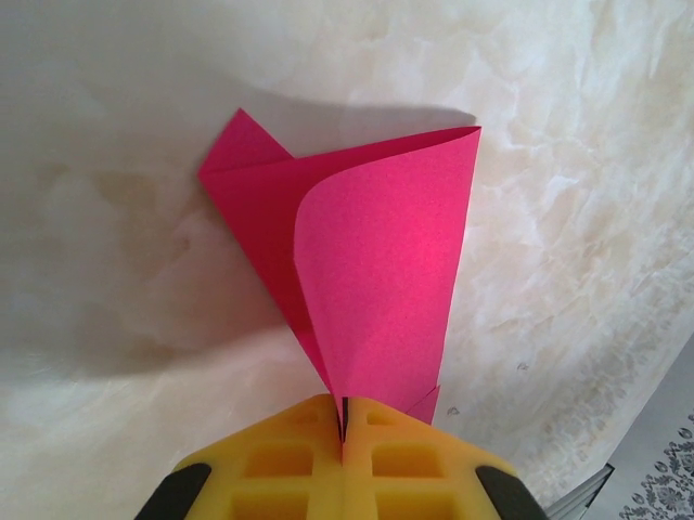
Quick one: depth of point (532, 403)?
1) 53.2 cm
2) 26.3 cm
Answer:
2
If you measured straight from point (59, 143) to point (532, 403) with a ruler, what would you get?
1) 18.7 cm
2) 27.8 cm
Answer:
2
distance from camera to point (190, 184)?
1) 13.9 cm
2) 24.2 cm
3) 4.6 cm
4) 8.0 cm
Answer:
4
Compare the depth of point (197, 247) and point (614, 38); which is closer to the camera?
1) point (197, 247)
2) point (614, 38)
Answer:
1
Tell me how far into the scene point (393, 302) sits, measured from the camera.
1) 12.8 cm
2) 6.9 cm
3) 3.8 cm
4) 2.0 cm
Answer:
1
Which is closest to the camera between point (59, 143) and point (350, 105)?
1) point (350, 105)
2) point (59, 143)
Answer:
2
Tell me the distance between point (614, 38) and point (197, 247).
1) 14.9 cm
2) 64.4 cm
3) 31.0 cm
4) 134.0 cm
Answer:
1
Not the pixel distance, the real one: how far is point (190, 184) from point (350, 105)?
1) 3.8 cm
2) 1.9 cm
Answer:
1
